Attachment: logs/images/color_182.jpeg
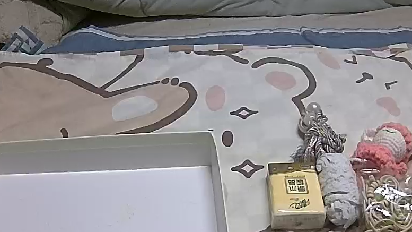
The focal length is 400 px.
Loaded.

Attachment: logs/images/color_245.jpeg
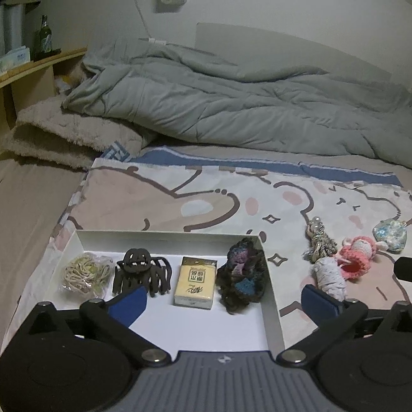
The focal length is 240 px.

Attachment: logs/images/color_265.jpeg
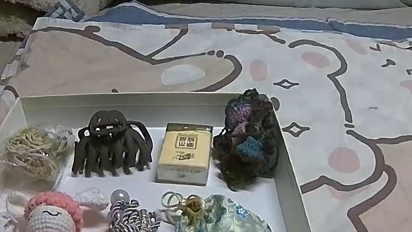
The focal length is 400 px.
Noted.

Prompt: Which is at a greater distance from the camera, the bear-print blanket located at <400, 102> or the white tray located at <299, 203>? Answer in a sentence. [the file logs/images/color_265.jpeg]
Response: Of the two, the bear-print blanket located at <400, 102> and the white tray located at <299, 203>, the farther is the bear-print blanket.

